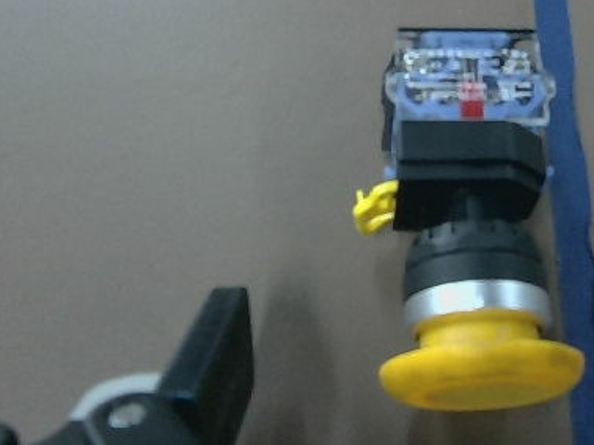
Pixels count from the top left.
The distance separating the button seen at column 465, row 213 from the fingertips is 1 in.
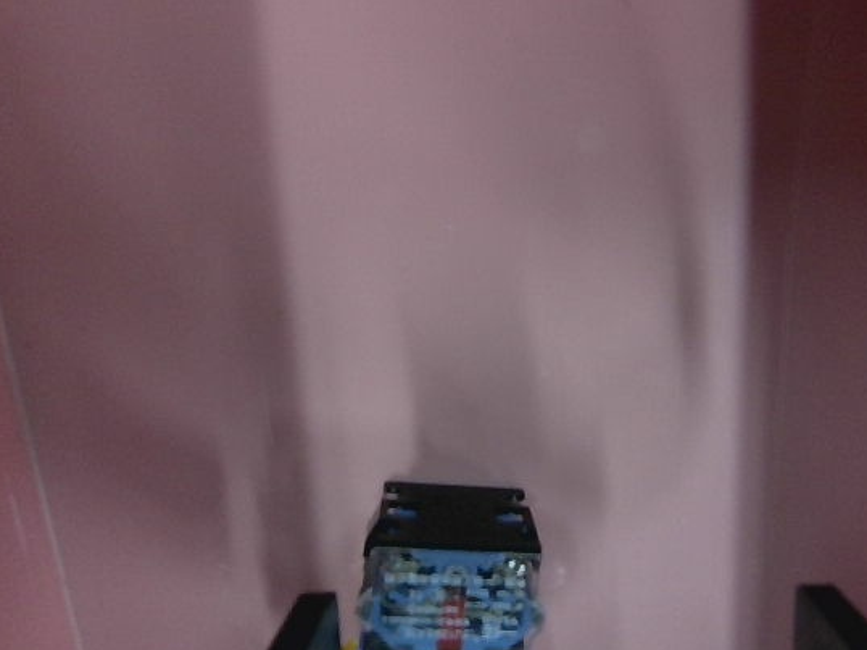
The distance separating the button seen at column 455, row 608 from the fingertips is 1 in.
